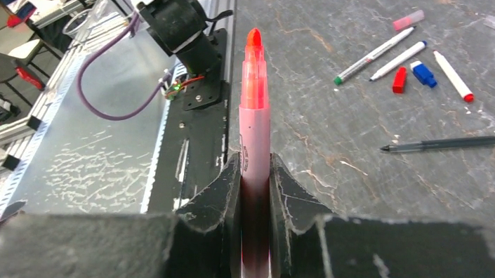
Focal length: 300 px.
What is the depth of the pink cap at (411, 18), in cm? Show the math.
Actual span ≈ 4.2 cm
Edges: (394, 27), (423, 13)
Span in pixels = √((423 - 394)² + (27 - 13)²) = 32 px
Distance from the camera = focal length × actual span / span in pixels = 300 × 4.2 / 32 = 39.4 cm
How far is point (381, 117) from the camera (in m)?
0.354
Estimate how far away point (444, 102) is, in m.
0.332
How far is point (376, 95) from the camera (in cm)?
37.5
